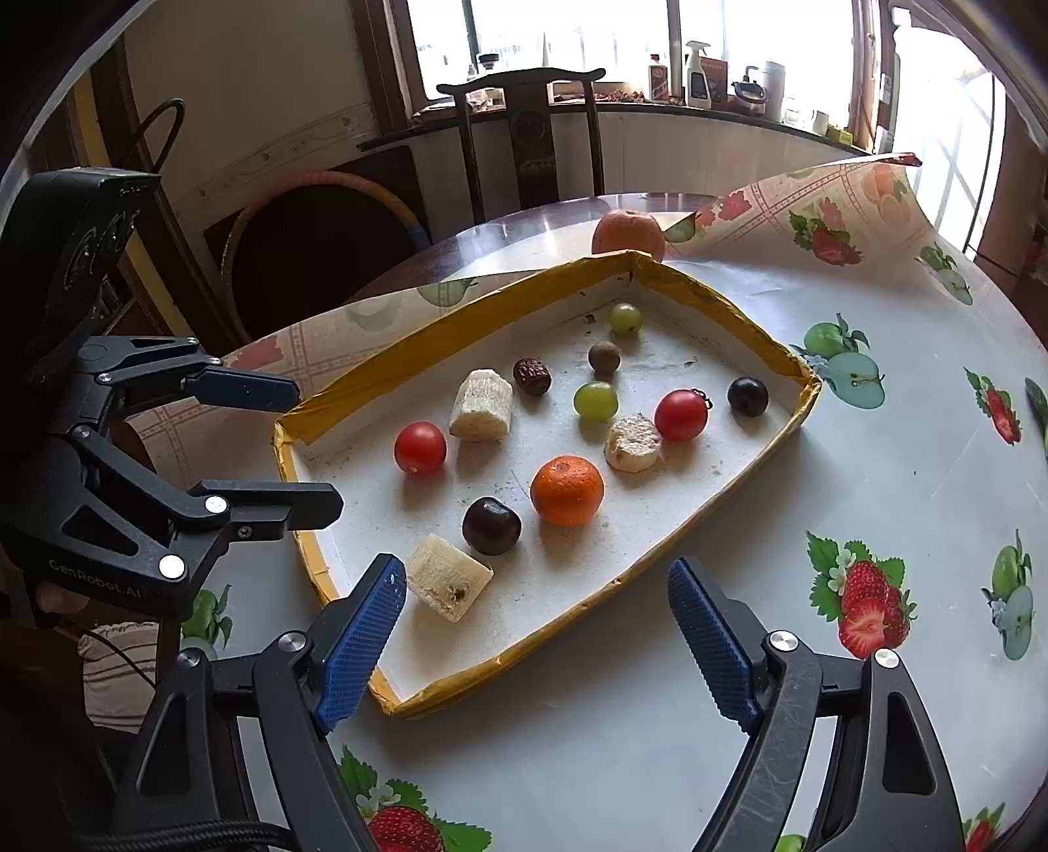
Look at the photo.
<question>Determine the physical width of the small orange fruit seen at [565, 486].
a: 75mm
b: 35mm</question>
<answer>b</answer>
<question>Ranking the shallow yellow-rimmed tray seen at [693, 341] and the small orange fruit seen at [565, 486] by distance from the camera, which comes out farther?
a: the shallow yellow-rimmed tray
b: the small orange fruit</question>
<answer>a</answer>
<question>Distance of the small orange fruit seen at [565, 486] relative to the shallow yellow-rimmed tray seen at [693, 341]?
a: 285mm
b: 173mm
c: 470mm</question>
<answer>b</answer>
